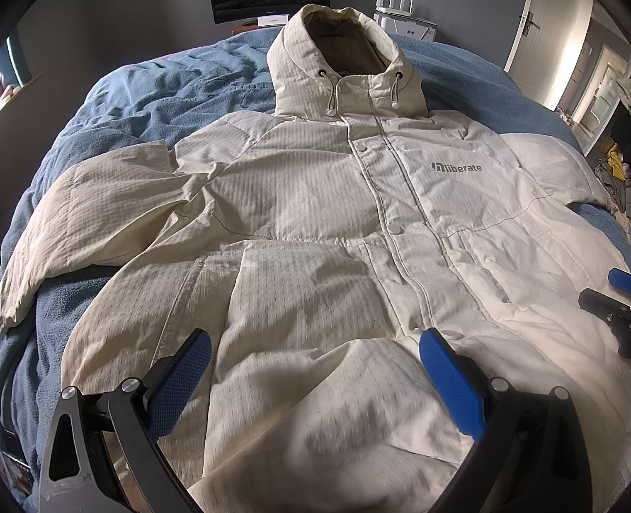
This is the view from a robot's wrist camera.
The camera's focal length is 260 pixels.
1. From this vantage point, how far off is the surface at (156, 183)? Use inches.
9 inches
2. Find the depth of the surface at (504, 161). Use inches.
12 inches
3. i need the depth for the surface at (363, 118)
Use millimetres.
335 millimetres
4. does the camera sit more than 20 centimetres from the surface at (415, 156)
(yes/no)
yes
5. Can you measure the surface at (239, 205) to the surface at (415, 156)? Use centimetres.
23 centimetres
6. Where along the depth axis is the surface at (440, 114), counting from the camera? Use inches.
14 inches
